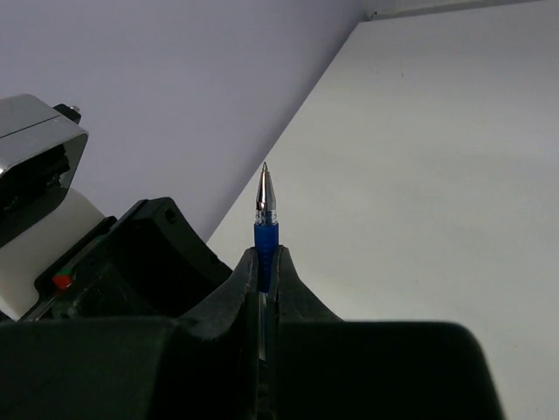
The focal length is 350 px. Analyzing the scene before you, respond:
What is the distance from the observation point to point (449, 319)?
339mm

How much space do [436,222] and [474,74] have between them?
22.8cm

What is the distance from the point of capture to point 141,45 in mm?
493

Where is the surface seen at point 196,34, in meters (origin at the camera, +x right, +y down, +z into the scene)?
(-0.132, -0.277, 0.535)

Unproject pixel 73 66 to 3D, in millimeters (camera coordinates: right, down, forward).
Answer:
(-276, -194, 453)

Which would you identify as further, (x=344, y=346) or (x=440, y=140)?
(x=440, y=140)

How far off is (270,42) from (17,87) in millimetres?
392

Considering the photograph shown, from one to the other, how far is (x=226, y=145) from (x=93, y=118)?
0.719 ft

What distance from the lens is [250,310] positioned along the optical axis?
0.084 metres

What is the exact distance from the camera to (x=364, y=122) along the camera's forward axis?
547 mm

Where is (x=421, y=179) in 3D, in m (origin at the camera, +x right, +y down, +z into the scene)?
(0.178, -0.041, 0.436)

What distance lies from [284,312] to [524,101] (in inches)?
18.13

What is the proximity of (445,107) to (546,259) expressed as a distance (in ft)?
0.799

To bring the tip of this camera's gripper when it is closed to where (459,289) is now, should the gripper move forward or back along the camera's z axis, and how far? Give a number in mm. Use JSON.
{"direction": "forward", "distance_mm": 199}

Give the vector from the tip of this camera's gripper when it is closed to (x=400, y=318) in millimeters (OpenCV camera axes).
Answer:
(132, 94, 217)

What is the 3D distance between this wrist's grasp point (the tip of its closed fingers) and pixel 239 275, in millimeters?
39

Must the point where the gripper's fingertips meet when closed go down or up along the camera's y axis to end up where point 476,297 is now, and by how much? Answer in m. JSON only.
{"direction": "down", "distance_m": 0.063}

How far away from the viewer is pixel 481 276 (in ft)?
1.119

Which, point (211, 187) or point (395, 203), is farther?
point (211, 187)

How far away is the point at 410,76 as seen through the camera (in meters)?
0.539

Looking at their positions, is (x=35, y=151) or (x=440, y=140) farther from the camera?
(x=440, y=140)

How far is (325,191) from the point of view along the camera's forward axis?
20.62 inches

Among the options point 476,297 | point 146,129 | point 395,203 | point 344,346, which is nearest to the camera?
point 344,346

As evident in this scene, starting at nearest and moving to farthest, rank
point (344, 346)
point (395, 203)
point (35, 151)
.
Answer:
point (344, 346), point (35, 151), point (395, 203)

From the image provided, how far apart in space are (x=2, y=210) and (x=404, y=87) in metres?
0.544

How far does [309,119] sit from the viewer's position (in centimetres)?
63.7

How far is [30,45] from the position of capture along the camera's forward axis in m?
0.420
